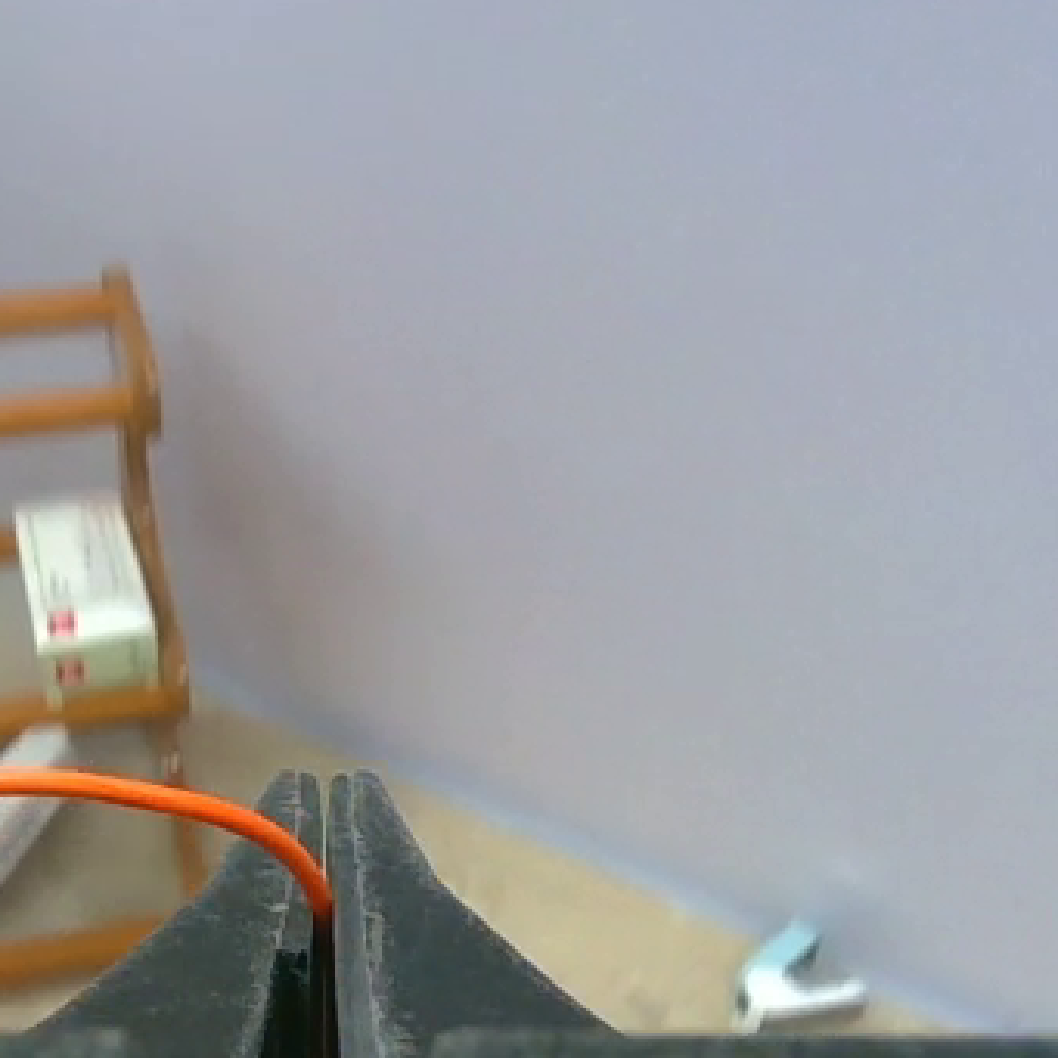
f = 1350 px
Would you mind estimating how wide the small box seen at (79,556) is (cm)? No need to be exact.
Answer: 5 centimeters.
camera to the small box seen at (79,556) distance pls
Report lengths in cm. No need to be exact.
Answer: 65 centimeters.
